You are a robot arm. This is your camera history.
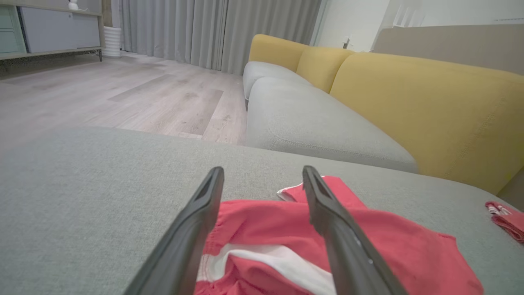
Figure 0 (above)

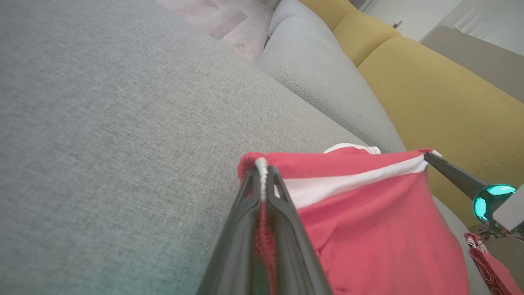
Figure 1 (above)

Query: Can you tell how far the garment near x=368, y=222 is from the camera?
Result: Approximately 17.2 centimetres
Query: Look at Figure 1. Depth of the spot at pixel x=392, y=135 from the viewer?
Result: Approximately 63.9 centimetres
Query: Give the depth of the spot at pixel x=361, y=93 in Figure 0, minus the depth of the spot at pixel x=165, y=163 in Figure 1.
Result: 105.5 centimetres
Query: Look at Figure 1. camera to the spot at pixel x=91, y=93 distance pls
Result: Approximately 11.5 centimetres
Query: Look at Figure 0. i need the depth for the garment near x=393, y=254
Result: Approximately 18.4 centimetres
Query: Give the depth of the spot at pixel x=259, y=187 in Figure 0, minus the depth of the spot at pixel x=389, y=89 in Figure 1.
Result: -72.2 centimetres
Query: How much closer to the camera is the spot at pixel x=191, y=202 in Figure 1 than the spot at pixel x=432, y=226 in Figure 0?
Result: 17.3 centimetres
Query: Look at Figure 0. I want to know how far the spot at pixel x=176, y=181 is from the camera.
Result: Approximately 26.3 centimetres
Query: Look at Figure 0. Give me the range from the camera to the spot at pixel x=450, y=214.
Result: Approximately 32.6 centimetres
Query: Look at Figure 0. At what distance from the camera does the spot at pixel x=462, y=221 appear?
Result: Approximately 31.6 centimetres
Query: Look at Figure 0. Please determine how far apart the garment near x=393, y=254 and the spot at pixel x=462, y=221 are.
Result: Approximately 24.8 centimetres
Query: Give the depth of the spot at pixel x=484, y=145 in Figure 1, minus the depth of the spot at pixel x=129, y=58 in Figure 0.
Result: -212.1 centimetres
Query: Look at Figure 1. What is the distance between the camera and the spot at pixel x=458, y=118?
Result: Approximately 64.2 centimetres
